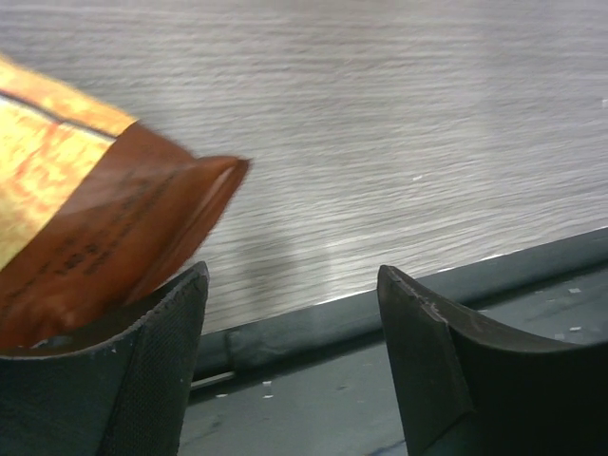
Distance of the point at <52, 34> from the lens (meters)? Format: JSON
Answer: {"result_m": 0.148}
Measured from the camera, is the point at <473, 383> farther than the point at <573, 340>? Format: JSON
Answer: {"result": false}
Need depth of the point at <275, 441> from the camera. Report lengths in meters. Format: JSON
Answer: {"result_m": 0.184}
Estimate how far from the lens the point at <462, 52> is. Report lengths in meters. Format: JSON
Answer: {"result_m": 0.229}
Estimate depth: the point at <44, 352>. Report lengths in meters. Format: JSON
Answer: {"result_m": 0.065}
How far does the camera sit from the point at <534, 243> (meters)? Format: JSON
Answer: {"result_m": 0.256}
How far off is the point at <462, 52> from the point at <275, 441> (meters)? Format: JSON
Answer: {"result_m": 0.247}
